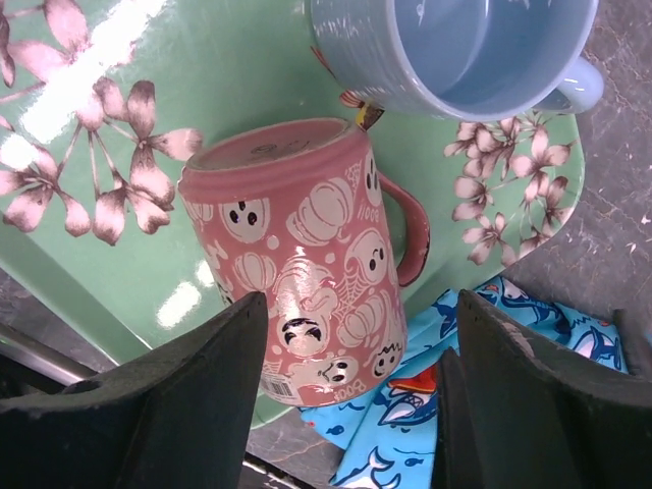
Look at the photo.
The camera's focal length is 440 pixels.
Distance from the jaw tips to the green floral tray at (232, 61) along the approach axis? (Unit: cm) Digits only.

12.4

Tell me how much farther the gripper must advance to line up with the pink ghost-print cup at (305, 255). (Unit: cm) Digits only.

2.5

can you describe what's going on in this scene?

a pink mug with a cute halloween print is lying on a green tray decorated with flowers, with a light blue mug near the top. a bright blue cloth with a sea animal print sits on the grey surface beside the tray. two dark gripper fingers reach in from the bottom.

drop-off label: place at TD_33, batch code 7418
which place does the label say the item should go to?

the label says it should go to TD_33.

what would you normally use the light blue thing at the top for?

drinking hot drinks

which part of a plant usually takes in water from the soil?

the roots

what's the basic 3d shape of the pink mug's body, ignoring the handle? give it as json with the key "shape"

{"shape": "cylinder"}

